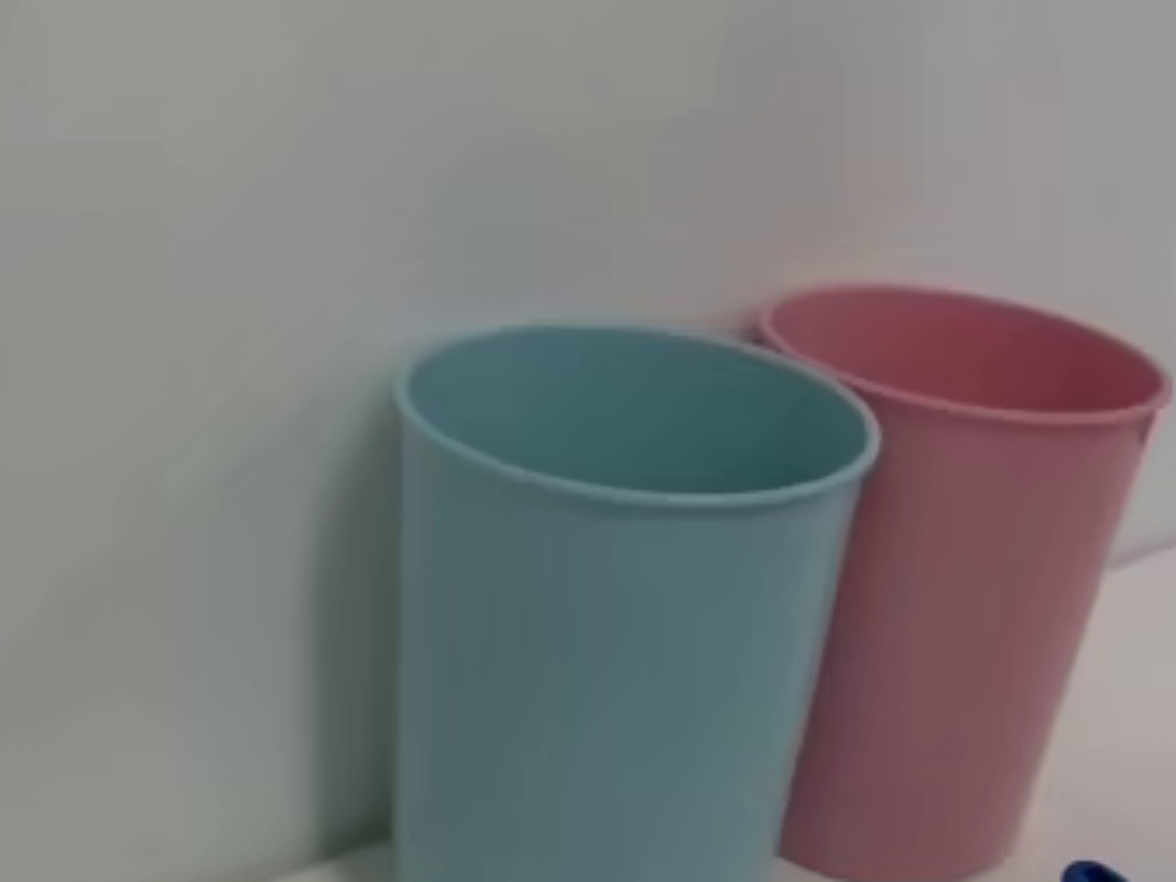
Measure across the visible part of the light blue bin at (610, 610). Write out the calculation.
True span ≈ 14.3 cm
Opposite edges: (401, 679), (811, 682)
Apparent span = √((811 - 401)² + (682 - 679)²) = 410 px
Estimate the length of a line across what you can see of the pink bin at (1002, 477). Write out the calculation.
True span ≈ 25.9 cm
Opposite edges: (964, 295), (964, 876)
Apparent span = 876 - 295 = 581 px
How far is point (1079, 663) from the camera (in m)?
0.796
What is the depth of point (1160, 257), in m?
0.756
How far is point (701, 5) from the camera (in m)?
0.513
